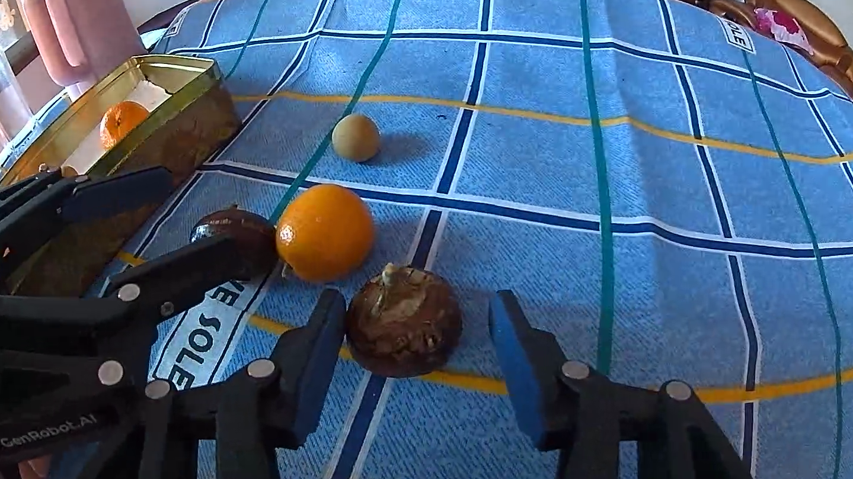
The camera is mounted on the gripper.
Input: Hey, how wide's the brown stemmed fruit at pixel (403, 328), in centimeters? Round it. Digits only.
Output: 4
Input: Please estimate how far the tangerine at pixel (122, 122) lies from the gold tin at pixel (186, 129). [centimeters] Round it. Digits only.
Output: 7
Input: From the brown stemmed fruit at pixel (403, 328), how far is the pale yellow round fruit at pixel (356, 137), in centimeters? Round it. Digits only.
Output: 11
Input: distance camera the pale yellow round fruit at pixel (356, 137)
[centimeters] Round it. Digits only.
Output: 19
